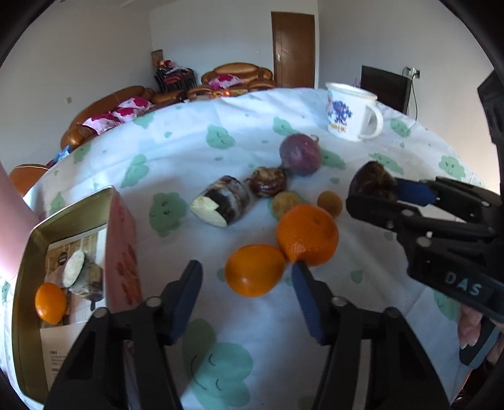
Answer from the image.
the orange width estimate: 4.1 centimeters
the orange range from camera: 11.3 centimeters
